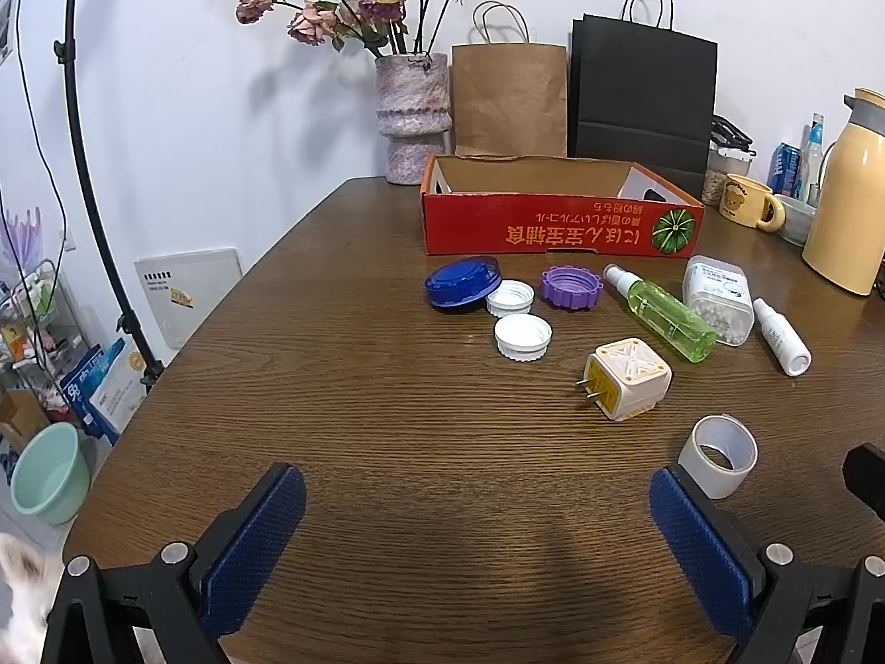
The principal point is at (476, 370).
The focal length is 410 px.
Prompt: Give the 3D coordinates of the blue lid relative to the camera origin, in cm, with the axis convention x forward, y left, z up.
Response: (32.9, 0.9, 5.4)

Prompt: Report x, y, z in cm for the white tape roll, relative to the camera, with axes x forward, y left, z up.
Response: (21.5, -15.2, -5.4)

